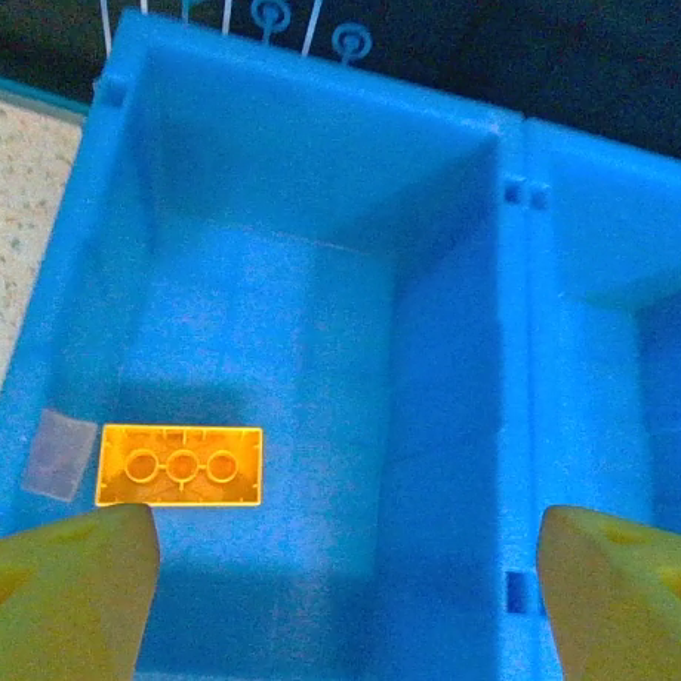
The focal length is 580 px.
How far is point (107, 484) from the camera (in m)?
0.224
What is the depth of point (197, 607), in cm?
23.8
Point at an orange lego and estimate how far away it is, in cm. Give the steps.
Pixel: (181, 464)
Edges: (99, 464), (261, 468)
Size in pixels = √((261 − 99)² + (468 − 464)²) = 162 px
Actual size ≈ 6.4 cm
Distance from the camera = focal length × actual size ÷ size in pixels = 580 × 6.4 ÷ 162 = 22.9 cm
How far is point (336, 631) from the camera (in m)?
0.247
